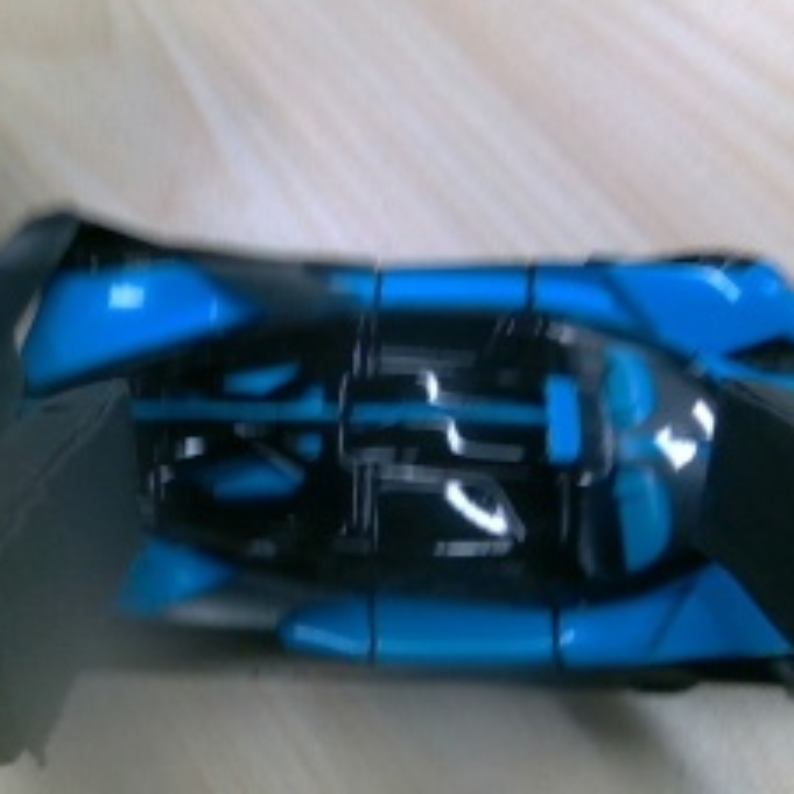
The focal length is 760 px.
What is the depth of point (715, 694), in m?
0.120
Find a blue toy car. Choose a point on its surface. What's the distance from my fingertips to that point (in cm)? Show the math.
Where the fingertips would meet: pixel (415, 417), depth ≈ 11.2 cm
Blue toy car: pixel (424, 428), depth ≈ 10.1 cm
Ahead = object depth − fingertip depth = 10.1 − 11.2 = -1.1 cm
Right of the fingertips ≈ 0.0 cm
Down from the fingertips ≈ 0.1 cm
Total distance = √(ahead² + right² + down²) = √((-1.1)² + 0.0² + 0.1²) = 1.1 cm
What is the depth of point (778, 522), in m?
0.078
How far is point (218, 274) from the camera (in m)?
0.119
